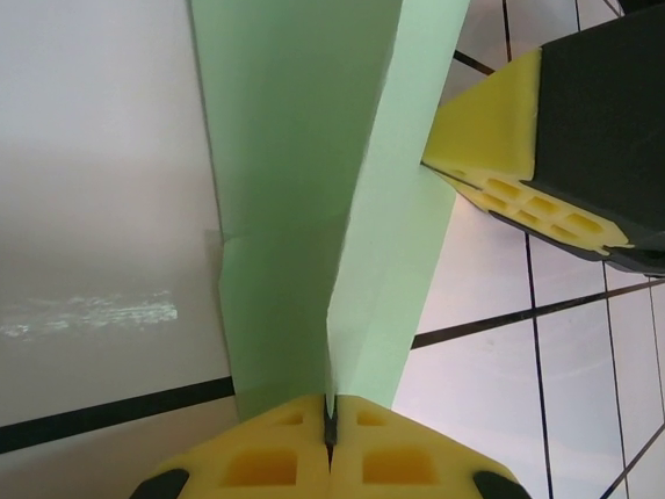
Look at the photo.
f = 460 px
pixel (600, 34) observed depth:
116 millimetres
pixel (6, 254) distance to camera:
70 millimetres
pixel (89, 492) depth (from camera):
75 millimetres
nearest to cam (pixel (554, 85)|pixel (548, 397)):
Pixel (554, 85)
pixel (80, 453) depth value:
74 millimetres
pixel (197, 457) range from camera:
67 millimetres
